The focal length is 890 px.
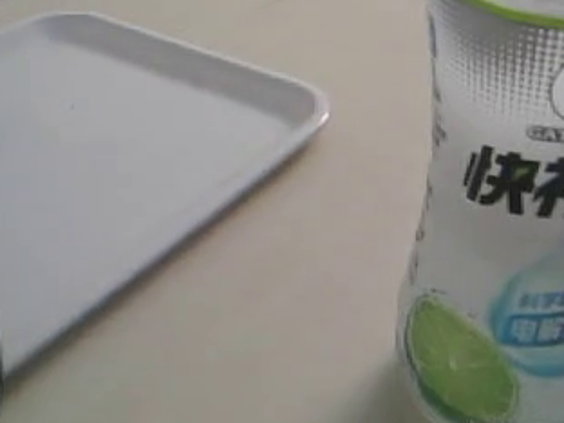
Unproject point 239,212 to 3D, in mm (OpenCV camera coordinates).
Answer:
(-17, 0, 360)

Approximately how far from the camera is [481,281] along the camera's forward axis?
0.222 m

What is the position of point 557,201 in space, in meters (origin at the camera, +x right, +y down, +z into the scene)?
(0.062, -0.002, 0.199)

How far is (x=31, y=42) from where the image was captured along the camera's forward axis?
0.488m

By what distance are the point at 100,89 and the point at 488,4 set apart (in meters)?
0.299

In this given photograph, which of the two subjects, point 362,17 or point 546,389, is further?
point 362,17

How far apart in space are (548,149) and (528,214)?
0.019m

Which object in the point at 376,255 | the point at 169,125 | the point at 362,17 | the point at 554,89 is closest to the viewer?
the point at 554,89

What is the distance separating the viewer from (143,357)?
0.301m

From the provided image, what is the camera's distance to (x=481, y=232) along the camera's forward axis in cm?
21.4

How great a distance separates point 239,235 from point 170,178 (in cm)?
5.1

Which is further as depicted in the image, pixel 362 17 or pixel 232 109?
pixel 362 17

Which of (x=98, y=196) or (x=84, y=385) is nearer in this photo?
(x=84, y=385)

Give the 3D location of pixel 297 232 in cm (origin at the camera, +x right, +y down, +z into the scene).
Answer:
(0.6, 0.8, 34.8)

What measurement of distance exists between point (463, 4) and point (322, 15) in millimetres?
327

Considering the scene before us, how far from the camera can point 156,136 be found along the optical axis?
40.8 cm

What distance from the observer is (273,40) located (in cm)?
48.0

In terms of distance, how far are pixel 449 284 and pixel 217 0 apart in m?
0.336

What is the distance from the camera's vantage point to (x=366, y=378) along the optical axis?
0.289 meters

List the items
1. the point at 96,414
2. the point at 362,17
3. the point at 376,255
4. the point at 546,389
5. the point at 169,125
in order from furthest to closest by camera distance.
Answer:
the point at 362,17 → the point at 169,125 → the point at 376,255 → the point at 96,414 → the point at 546,389

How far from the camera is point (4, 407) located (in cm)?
28.8

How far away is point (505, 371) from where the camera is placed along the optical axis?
0.758 ft

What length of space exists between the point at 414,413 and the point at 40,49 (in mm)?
304
